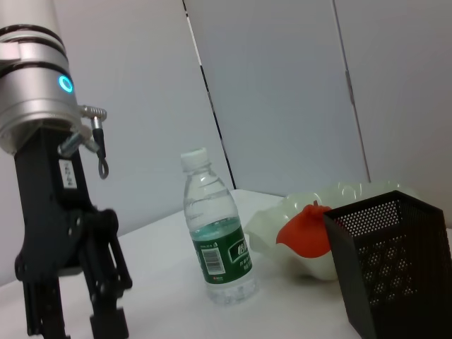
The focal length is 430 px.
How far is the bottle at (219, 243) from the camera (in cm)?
48.7
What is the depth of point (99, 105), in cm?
84.3
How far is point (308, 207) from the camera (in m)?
0.505
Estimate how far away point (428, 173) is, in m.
0.536
